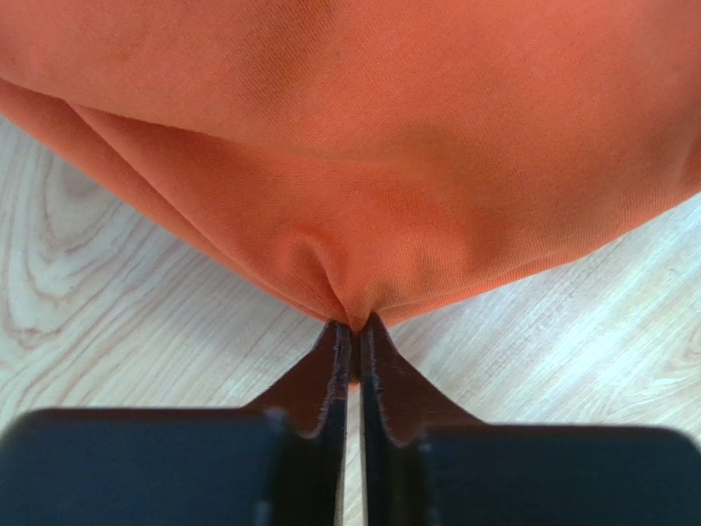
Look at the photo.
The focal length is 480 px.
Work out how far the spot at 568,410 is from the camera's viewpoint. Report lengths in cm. The depth is 18.6 cm.
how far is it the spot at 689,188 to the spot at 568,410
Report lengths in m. roughly 0.096 m
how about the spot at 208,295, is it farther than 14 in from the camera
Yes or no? no
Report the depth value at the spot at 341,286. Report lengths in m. 0.136 m.
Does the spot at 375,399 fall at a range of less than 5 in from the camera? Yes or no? yes
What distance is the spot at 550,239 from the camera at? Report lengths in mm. The spot at 550,239 sits about 136 mm away.
